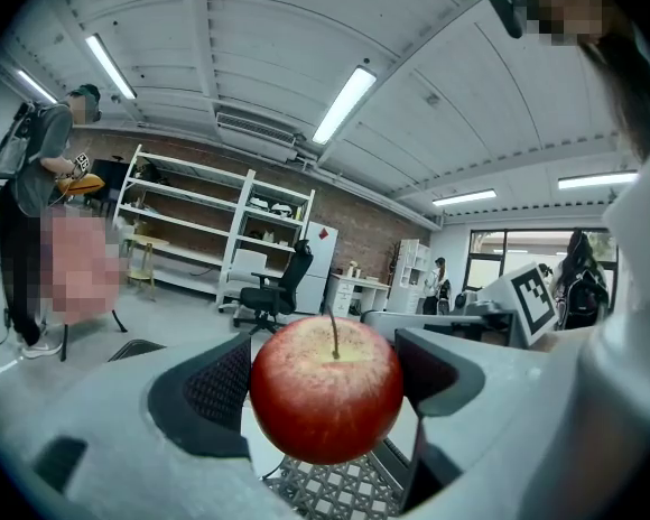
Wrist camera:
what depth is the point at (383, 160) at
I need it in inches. 103.2
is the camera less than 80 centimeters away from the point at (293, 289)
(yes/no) no
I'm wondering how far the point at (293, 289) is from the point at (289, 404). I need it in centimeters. 167.3
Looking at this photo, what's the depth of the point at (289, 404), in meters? 0.098
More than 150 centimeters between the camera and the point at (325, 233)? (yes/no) yes
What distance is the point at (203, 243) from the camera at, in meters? 2.565
